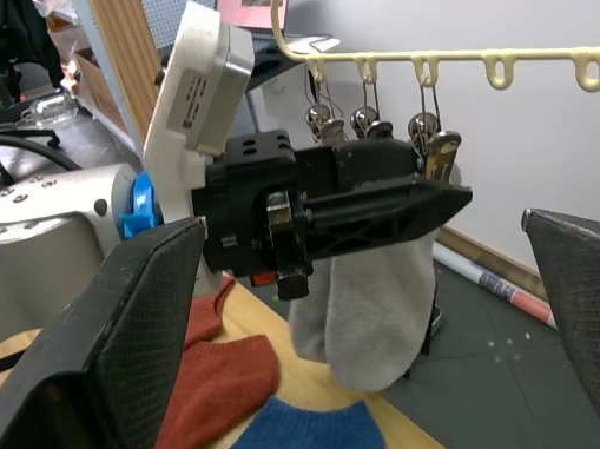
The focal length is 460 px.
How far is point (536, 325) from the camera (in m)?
1.107
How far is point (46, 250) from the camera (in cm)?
17.9
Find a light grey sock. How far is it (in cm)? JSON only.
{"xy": [382, 286], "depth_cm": 28.8}
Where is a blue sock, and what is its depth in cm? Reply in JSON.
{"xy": [285, 434], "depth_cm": 32.8}
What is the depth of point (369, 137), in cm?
23.4
